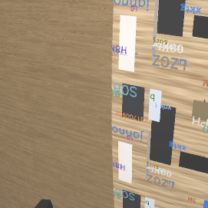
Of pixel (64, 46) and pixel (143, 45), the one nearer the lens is pixel (143, 45).
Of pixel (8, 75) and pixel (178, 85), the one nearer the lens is pixel (178, 85).
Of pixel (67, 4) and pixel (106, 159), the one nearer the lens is pixel (67, 4).
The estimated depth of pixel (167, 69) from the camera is 0.30 m.
